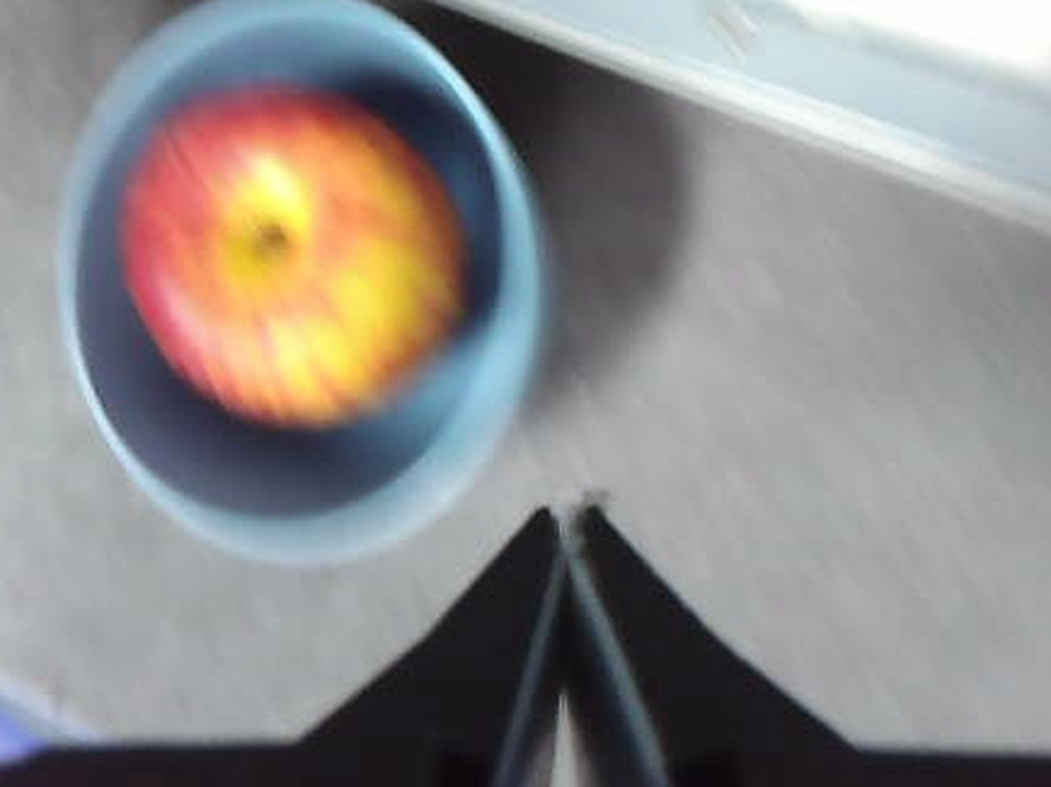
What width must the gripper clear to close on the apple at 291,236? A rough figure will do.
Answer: approx. 8 centimeters
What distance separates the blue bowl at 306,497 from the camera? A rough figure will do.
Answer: approx. 25 centimeters
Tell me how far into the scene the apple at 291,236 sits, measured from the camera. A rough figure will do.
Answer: approx. 24 centimeters
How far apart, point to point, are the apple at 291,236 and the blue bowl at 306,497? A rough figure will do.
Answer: approx. 6 centimeters
